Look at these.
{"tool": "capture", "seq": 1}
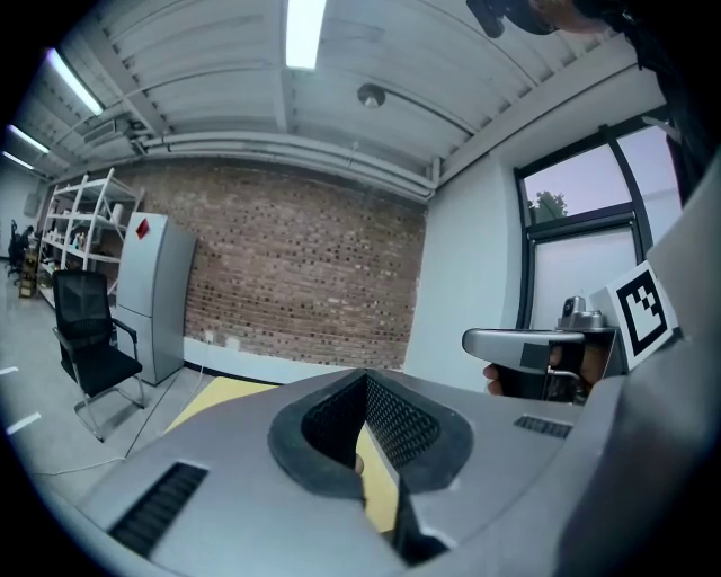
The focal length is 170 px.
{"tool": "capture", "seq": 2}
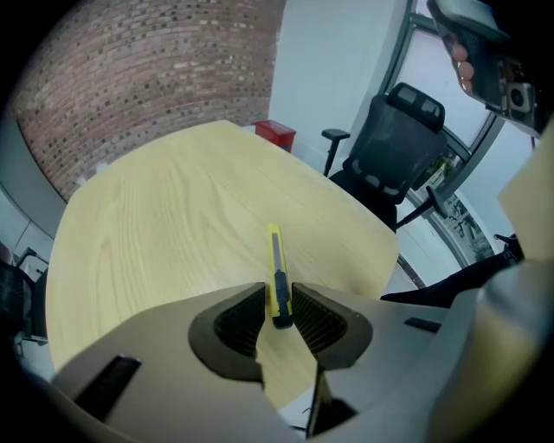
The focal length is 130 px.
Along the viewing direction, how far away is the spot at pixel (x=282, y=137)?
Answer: about 0.89 metres
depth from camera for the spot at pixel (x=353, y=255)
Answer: about 0.14 metres
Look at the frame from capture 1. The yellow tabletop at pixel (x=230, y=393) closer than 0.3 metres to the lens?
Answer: no
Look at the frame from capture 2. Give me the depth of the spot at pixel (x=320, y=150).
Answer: about 1.18 metres
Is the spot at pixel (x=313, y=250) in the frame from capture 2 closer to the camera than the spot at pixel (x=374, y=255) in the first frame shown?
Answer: yes
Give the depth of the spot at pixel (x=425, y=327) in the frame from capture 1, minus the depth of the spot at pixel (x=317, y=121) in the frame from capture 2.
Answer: 0.72 metres
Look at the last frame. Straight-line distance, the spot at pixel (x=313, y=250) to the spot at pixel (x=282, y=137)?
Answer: about 1.00 metres
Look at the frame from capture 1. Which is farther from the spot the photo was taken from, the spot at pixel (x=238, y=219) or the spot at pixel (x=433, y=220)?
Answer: the spot at pixel (x=433, y=220)
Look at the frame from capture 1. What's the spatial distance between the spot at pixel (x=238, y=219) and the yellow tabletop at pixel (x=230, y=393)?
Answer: about 1.67 metres
